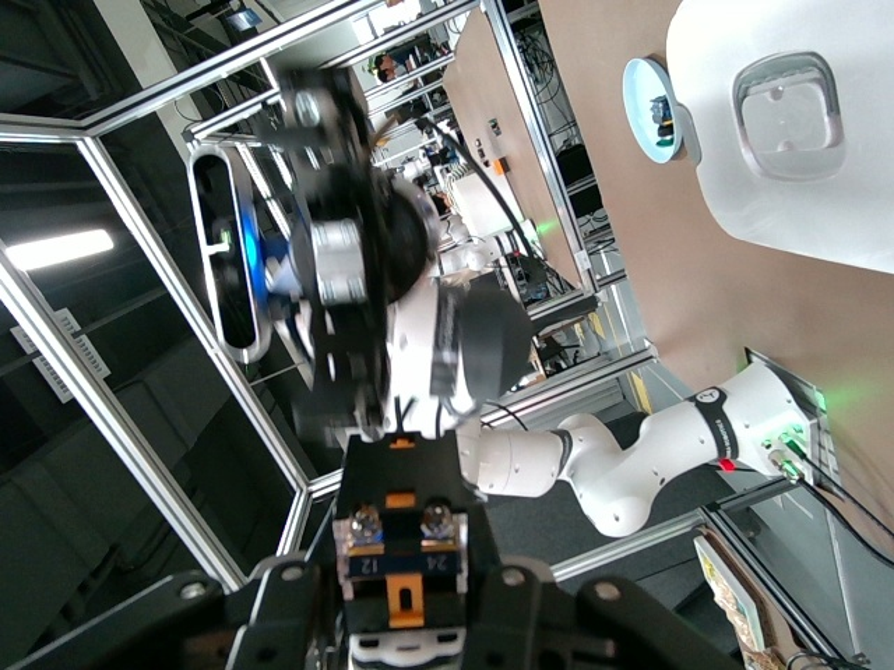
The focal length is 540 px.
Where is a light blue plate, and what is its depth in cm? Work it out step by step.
Position in the image: (647, 83)
Endpoints: (641, 59), (662, 163)
Size in the image = √((662 - 641)² + (163 - 59)²) = 106 px
True size ≈ 18.2 cm
Depth = focal length · true size / size in the image = 540 · 18.2 / 106 = 92.7 cm
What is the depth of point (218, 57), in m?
1.273
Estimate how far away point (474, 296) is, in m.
0.342
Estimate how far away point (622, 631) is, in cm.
9.8
